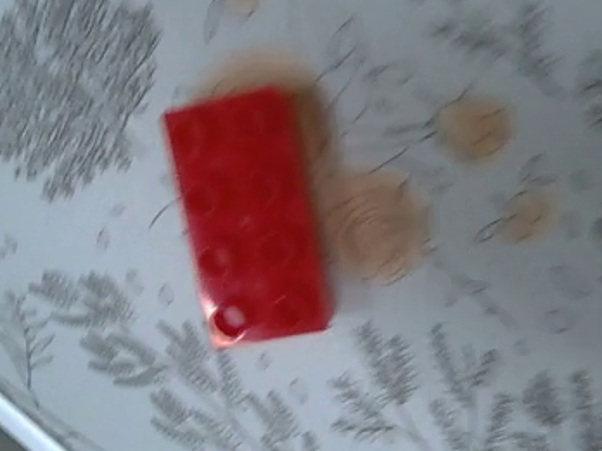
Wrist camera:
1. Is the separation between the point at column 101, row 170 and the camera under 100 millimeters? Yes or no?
No.
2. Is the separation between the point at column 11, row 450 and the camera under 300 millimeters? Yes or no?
Yes.
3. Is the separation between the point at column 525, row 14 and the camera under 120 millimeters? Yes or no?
No.
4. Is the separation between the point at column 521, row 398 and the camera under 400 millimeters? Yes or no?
Yes.
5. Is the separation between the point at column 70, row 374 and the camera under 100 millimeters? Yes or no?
No.
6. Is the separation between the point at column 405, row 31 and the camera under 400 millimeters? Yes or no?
Yes.
